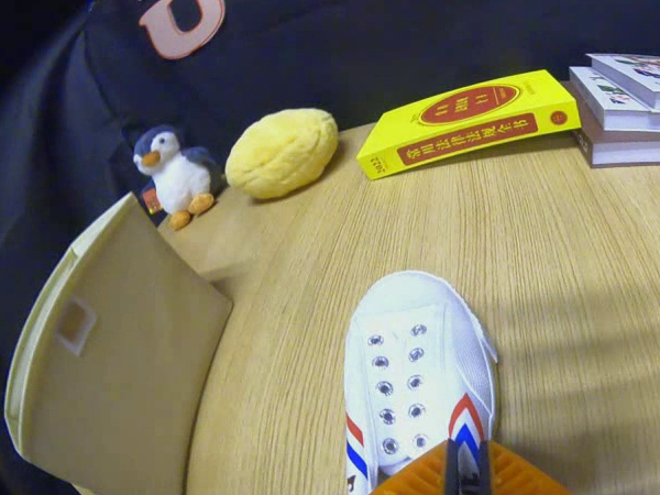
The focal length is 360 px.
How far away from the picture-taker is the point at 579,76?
369mm

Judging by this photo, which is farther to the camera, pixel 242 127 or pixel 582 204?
pixel 242 127

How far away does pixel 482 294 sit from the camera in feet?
0.782

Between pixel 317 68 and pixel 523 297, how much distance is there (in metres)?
0.677

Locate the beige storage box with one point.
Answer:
(113,363)

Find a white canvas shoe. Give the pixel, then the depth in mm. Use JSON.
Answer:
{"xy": [414, 374], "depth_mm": 159}

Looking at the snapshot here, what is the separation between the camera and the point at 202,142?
96.0 centimetres

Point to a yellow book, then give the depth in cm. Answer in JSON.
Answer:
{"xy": [471, 123], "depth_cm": 35.4}

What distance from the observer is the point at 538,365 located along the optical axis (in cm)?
17.4

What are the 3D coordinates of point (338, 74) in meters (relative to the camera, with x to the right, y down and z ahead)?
(-0.019, -0.403, 0.667)

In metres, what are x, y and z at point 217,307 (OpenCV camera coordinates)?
(-0.118, 0.063, 0.354)

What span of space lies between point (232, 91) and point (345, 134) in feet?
1.223

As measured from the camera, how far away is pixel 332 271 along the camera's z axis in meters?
0.341

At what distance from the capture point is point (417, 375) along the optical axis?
157 millimetres

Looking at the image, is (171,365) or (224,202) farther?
(224,202)

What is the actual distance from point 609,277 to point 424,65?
575 millimetres

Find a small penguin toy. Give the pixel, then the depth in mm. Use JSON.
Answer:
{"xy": [174, 173], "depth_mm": 638}

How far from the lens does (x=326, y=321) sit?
0.963ft

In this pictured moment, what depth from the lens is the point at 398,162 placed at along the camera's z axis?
1.369 feet

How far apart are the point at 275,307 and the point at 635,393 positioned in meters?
0.304

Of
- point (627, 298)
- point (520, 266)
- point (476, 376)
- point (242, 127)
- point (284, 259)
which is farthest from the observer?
point (242, 127)
